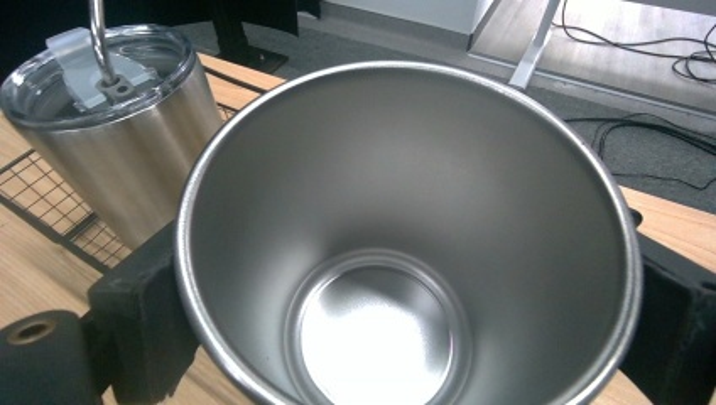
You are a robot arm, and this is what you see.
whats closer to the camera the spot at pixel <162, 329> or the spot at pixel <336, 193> spot at pixel <162, 329>
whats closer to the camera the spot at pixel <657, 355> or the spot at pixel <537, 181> spot at pixel <657, 355>
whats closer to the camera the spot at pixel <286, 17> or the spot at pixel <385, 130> spot at pixel <385, 130>
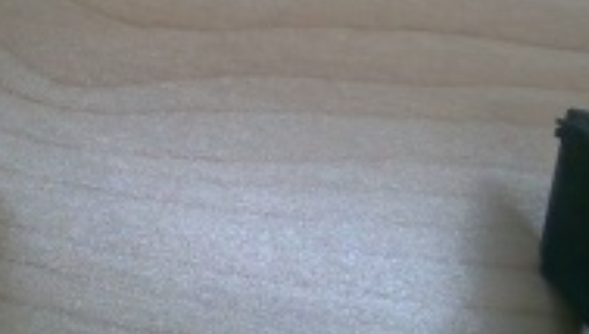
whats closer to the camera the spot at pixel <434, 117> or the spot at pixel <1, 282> spot at pixel <1, 282>
